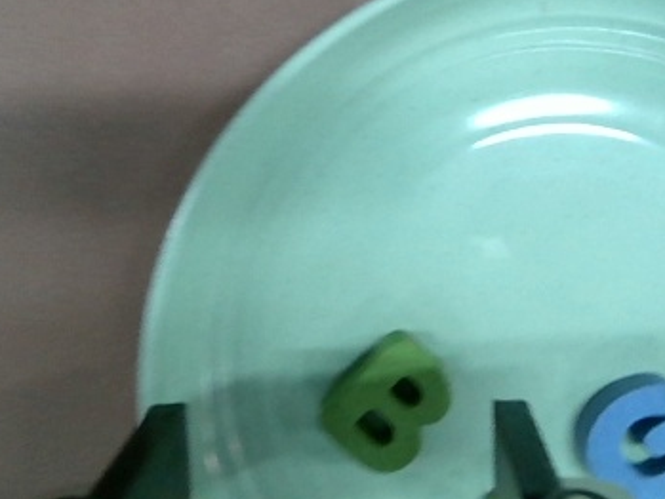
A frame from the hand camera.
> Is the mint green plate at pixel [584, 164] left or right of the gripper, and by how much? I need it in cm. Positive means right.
6.0
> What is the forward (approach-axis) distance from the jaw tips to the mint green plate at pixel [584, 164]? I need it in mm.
26
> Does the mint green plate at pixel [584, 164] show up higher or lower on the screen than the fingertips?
higher
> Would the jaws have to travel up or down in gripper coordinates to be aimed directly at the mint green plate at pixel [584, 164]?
up
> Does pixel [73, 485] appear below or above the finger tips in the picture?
below
